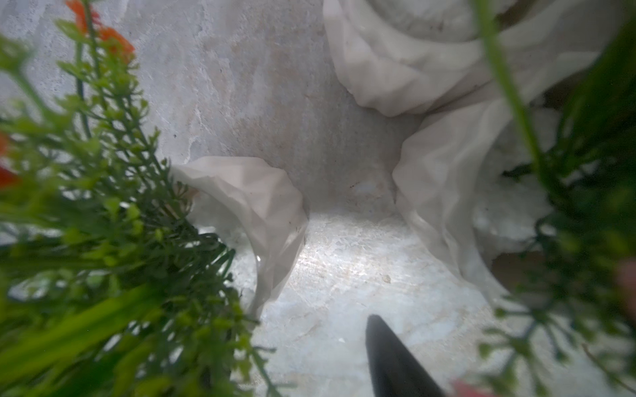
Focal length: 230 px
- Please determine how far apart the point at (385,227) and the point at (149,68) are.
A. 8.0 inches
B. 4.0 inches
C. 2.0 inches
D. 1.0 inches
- A
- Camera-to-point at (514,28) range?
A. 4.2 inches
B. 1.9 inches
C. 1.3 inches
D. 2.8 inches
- D
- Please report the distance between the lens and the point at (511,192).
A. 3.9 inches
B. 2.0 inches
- A
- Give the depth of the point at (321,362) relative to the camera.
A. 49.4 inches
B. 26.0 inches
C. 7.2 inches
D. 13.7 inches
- C
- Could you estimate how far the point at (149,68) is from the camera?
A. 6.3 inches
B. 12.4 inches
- A
